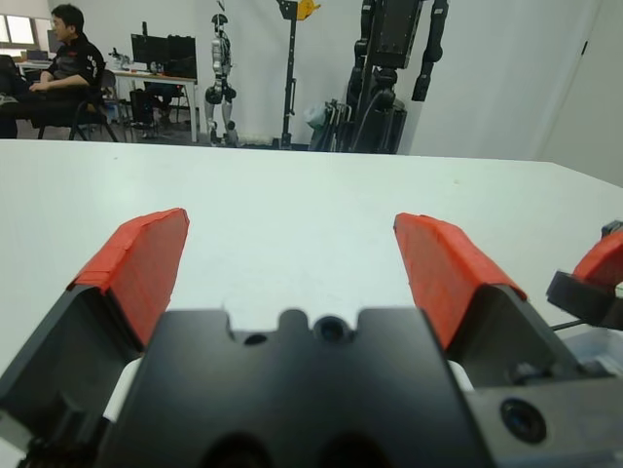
Between the spot at 76,109 and the spot at 68,165, which is nearer the lens? -> The spot at 68,165.
Between the spot at 80,53 and the spot at 262,64, which is nearer the lens? -> The spot at 80,53.
Between the spot at 202,288 and the spot at 160,30, which is nearer the lens? -> The spot at 202,288.
